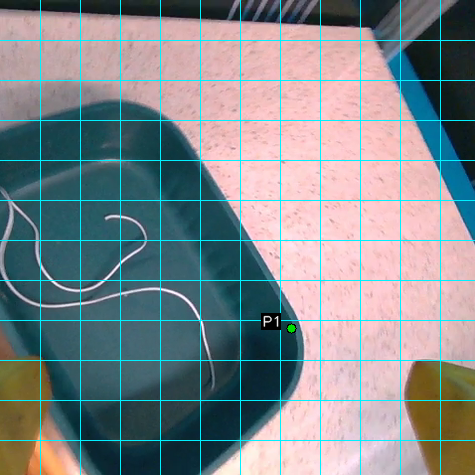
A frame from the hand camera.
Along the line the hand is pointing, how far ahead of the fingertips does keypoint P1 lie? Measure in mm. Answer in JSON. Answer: {"value_mm": 150}
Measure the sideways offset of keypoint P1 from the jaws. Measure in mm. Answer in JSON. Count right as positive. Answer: {"right_mm": 47}
